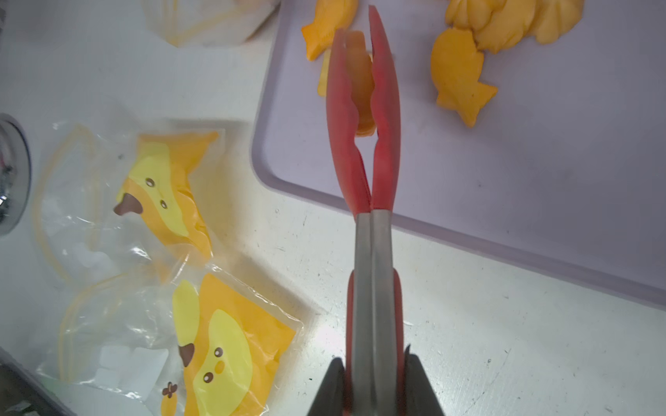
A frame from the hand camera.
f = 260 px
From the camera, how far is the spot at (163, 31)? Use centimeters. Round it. 30 cm
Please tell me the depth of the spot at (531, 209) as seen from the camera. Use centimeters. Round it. 17 cm
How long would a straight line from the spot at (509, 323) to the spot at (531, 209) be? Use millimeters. 76 mm
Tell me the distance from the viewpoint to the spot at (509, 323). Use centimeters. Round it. 17 cm
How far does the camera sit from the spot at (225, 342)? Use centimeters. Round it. 21 cm
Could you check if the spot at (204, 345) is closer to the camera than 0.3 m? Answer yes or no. yes
